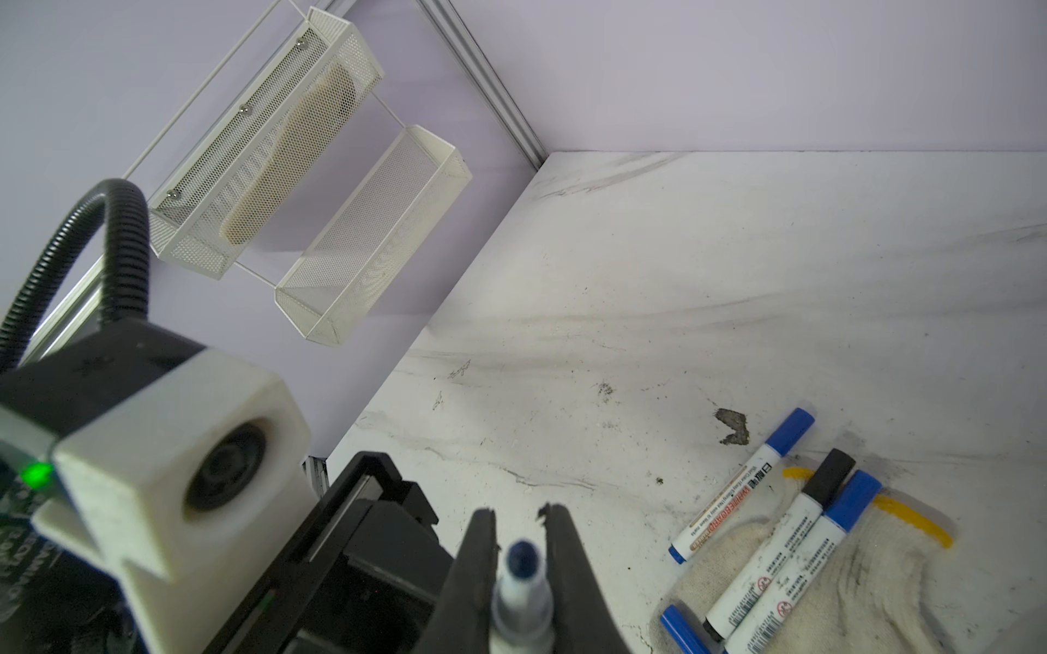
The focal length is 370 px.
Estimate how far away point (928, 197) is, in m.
0.29
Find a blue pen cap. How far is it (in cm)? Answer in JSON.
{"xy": [674, 623], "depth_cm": 24.6}
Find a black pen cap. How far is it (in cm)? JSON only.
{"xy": [823, 484], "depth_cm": 23.0}
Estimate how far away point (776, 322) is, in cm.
31.4
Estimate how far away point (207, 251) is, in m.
0.43
